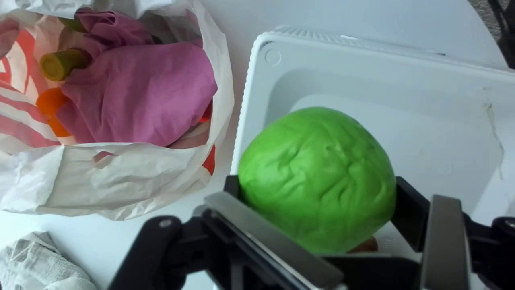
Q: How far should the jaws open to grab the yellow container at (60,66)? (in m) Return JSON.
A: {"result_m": 0.037}
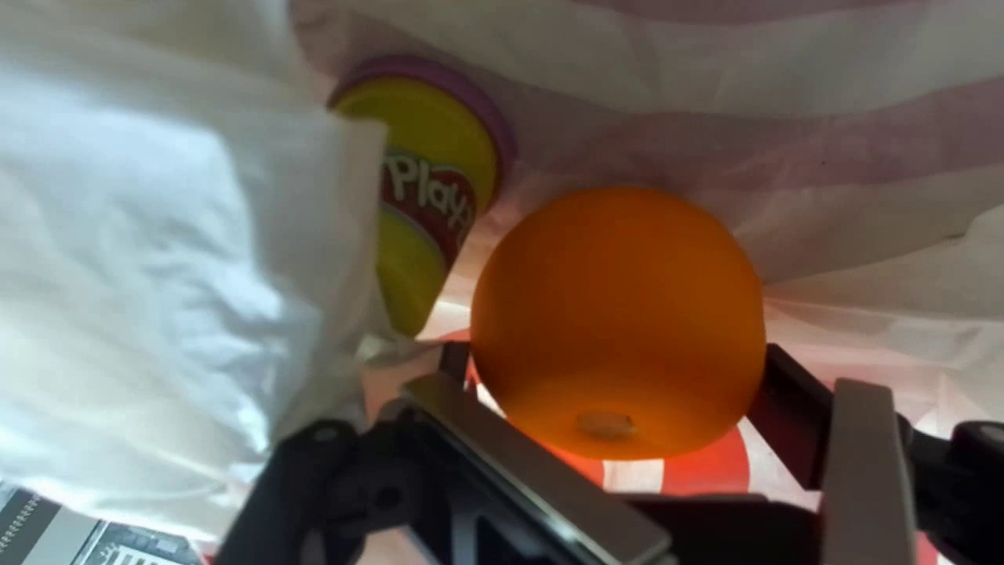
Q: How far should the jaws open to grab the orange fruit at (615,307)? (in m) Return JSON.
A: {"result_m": 0.068}
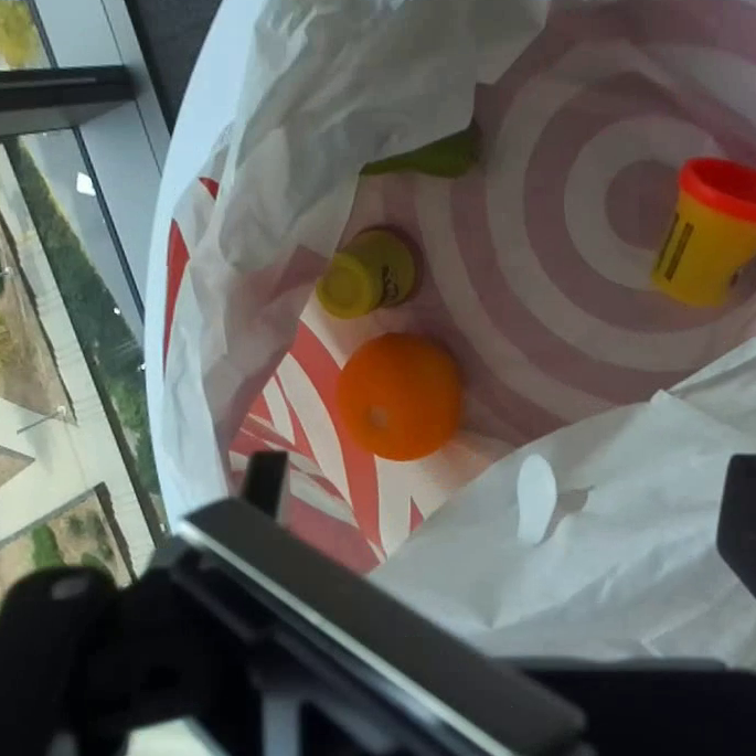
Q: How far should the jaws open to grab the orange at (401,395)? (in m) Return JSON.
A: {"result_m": 0.077}
